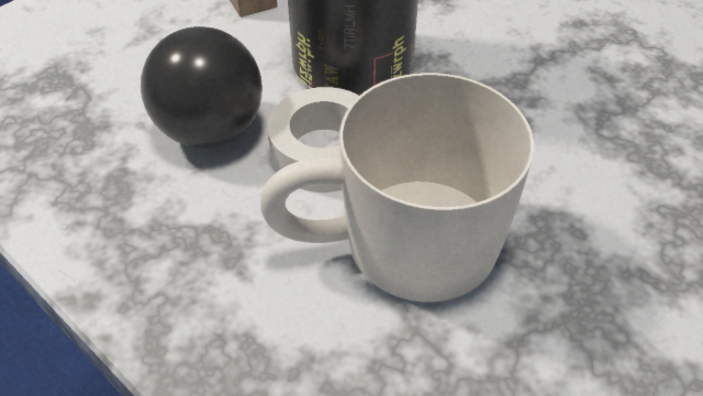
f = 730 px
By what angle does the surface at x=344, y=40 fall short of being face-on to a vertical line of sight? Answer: 90°.
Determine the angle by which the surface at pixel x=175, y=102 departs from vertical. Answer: 26°.
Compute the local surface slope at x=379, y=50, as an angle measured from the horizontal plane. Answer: 90°.
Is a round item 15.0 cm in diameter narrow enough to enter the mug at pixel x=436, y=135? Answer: No.
